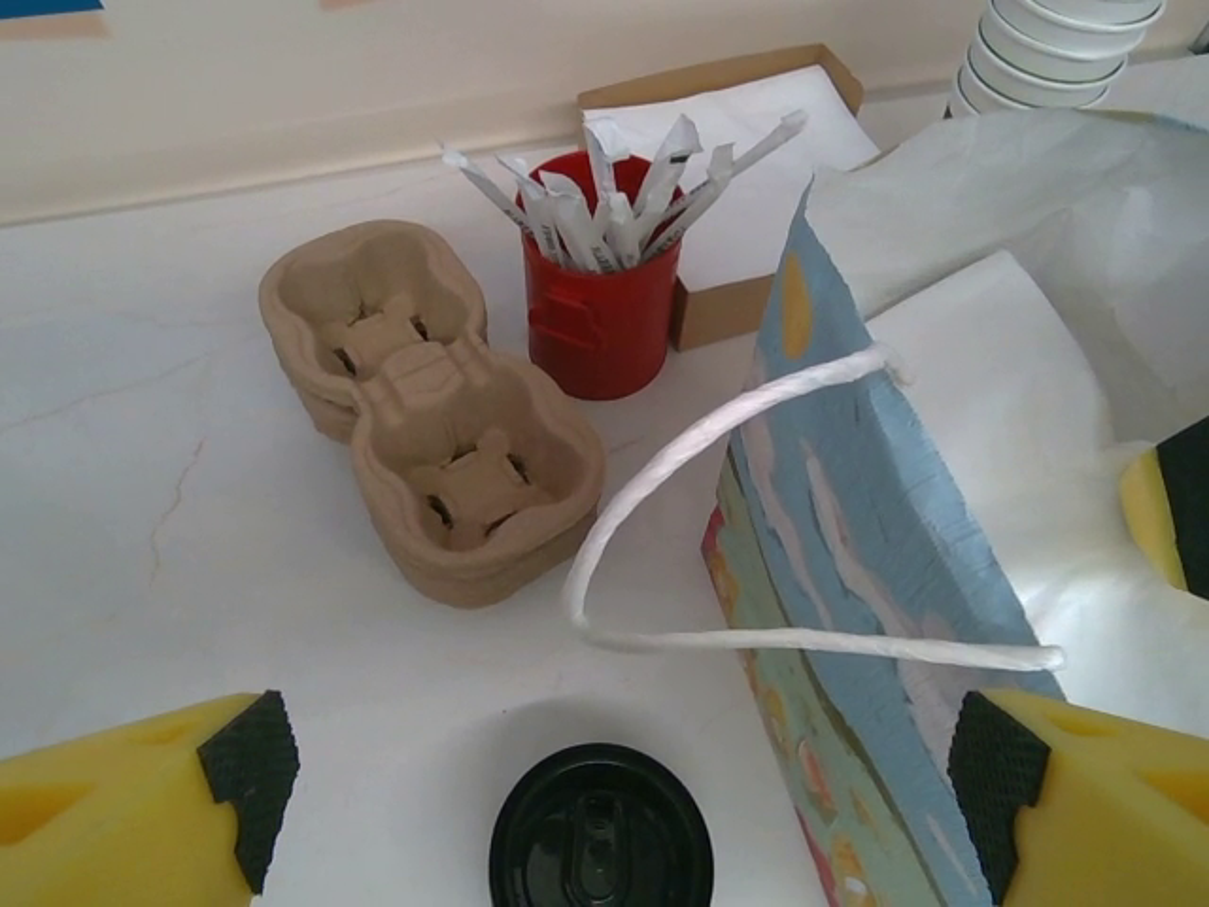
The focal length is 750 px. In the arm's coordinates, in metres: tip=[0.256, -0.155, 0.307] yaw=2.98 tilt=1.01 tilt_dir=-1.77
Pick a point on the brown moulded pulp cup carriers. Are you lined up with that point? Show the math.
Brown moulded pulp cup carriers: at (424, 426)
Going straight down, the gripper lands at: (590, 862)
Gap right in the picture ≈ -0.083 m
Gap up in the picture ≈ 0.188 m
Picture right, in the arm's axes = (cos(yaw), sin(yaw)) = (cos(2.98), sin(2.98)) = (-0.987, 0.161)
Picture up, in the arm's axes = (-sin(yaw), cos(yaw)) = (-0.161, -0.987)
Move = gap right * picture right + gap up * picture up = -0.083 * (-0.987, 0.161) + 0.188 * (-0.161, -0.987) = (0.052, -0.199) m
Goal = tip + move = (0.256, -0.155) + (0.052, -0.199) = (0.308, -0.354) m
Distance to move = sqrt(0.052^2 + (-0.199)^2) = 0.206 m
Lined up (within 0.02 m)? 0.206 >= 0.02, so no
